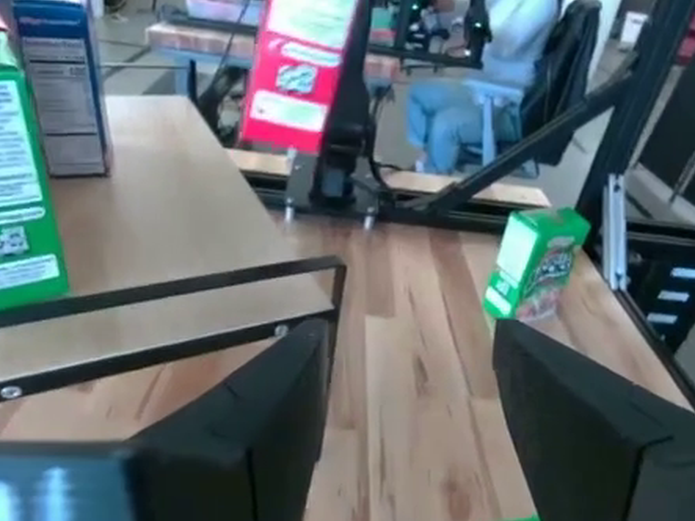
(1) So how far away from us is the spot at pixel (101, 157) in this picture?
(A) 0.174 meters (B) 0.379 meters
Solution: B
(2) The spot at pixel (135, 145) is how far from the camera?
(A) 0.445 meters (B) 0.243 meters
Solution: A
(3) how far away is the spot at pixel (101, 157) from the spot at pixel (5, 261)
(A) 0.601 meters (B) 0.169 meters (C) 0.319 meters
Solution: B
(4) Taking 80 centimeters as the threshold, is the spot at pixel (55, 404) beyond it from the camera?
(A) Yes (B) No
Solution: B
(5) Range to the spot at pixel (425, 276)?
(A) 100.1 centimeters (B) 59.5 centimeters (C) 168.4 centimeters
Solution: B
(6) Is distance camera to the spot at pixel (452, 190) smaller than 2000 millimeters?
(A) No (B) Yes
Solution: B
